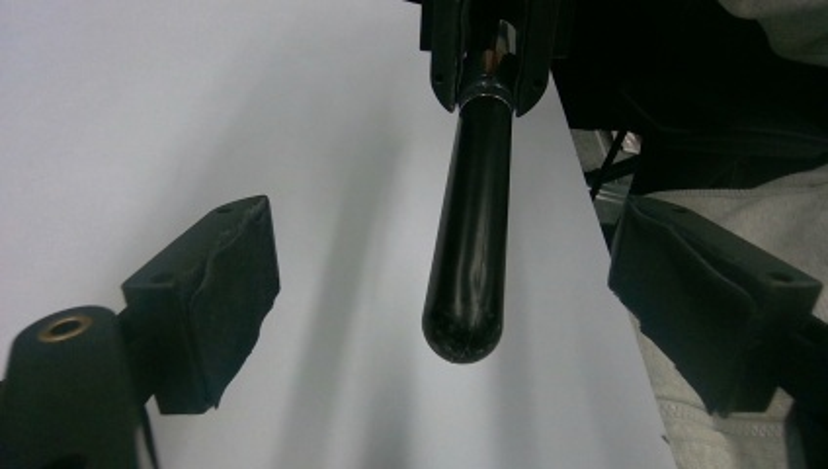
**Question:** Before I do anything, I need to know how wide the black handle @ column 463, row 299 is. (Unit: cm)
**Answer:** 1.4cm

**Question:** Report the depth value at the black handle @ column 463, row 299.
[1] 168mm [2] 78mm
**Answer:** [2]

